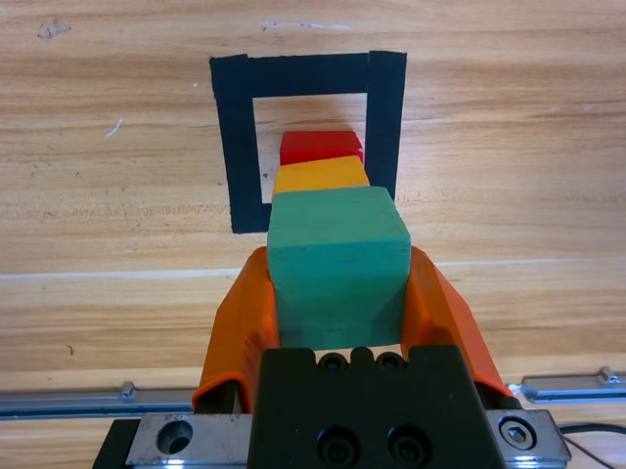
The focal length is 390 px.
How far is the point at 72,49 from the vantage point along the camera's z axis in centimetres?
19.6

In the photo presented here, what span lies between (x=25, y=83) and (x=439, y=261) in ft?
0.868

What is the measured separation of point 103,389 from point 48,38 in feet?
0.851

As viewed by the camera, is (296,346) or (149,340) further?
(149,340)

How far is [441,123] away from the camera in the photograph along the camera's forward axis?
21.6cm

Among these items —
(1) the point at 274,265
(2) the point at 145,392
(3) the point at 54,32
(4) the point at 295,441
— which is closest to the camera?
(4) the point at 295,441

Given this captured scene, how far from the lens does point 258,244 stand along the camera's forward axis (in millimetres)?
252

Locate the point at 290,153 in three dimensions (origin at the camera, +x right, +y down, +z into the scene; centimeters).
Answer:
(-1.0, -4.0, 18.3)

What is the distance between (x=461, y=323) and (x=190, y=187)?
18.3 cm

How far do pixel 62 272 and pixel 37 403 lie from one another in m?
0.129

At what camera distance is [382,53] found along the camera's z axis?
7.83 inches

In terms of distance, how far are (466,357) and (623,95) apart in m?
0.212

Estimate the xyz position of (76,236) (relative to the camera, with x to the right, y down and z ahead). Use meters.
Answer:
(-0.152, 0.000, 0.247)

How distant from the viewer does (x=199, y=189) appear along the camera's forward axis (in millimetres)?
233

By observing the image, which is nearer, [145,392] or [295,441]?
[295,441]

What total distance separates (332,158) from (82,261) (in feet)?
0.614

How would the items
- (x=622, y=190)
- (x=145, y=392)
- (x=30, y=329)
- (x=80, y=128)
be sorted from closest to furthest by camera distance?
1. (x=80, y=128)
2. (x=622, y=190)
3. (x=30, y=329)
4. (x=145, y=392)

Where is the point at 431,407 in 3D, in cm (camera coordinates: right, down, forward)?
(2.1, 3.0, 6.7)

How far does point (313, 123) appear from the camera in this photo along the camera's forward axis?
21.6cm

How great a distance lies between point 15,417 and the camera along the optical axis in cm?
30.5

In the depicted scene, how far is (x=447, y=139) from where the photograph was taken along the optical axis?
221 millimetres

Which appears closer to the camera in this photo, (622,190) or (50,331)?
(622,190)

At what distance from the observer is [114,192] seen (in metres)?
0.233
